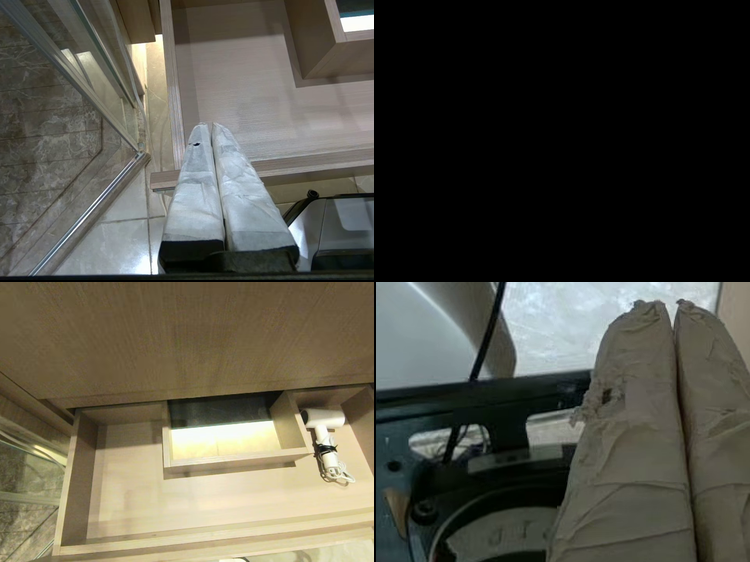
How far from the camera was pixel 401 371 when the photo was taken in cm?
66.3

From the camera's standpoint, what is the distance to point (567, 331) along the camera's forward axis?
114.1 cm

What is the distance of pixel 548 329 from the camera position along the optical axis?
1.12 meters

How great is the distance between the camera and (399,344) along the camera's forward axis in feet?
2.05

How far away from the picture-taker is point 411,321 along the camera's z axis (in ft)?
1.94

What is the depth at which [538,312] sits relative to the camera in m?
1.07
